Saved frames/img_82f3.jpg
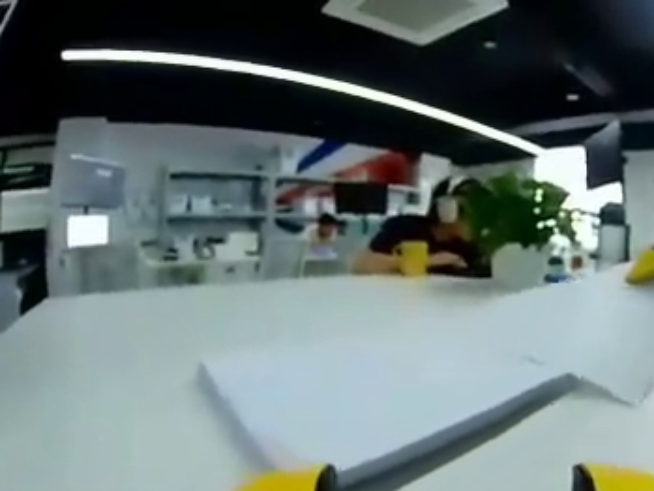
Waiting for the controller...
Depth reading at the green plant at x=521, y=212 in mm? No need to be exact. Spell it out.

eight hundred fifty-six millimetres

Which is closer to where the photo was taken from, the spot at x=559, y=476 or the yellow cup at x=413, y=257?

the spot at x=559, y=476

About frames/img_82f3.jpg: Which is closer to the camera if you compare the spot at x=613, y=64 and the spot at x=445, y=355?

the spot at x=445, y=355

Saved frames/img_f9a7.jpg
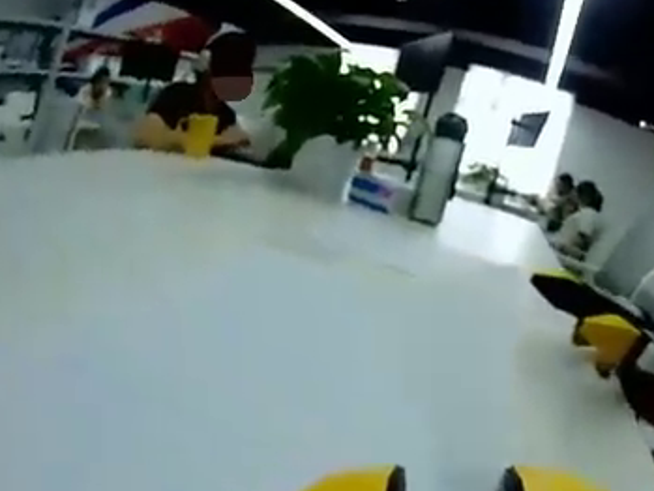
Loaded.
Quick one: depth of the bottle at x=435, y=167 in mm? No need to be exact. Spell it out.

seven hundred sixty-two millimetres

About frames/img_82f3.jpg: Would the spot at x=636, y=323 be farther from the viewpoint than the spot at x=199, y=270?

no

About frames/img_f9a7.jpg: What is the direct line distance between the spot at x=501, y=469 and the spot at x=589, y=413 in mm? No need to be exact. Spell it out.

one hundred four millimetres

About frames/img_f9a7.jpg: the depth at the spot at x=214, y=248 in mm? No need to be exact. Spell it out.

three hundred seventy-seven millimetres

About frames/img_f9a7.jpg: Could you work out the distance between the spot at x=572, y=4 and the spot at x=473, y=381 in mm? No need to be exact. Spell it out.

three thousand four hundred ninety-four millimetres

